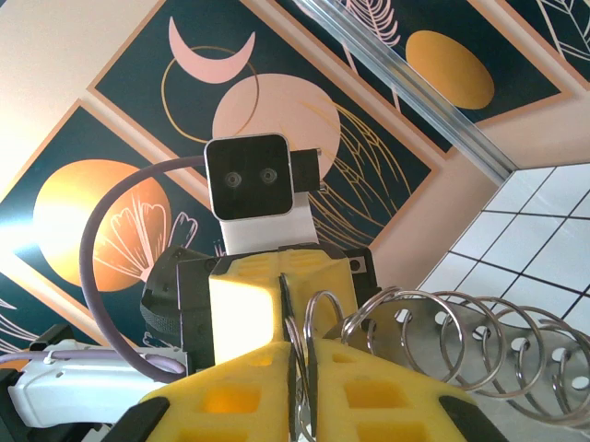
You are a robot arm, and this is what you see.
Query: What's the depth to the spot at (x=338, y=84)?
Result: I'd say 71.8 centimeters.
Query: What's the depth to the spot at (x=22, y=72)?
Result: I'd say 66.7 centimeters.
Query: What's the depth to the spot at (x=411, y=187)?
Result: I'd say 74.3 centimeters.
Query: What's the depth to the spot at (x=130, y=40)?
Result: I'd say 68.0 centimeters.
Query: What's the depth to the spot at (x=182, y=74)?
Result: I'd say 69.4 centimeters.
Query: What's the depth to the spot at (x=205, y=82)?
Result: I'd say 69.9 centimeters.
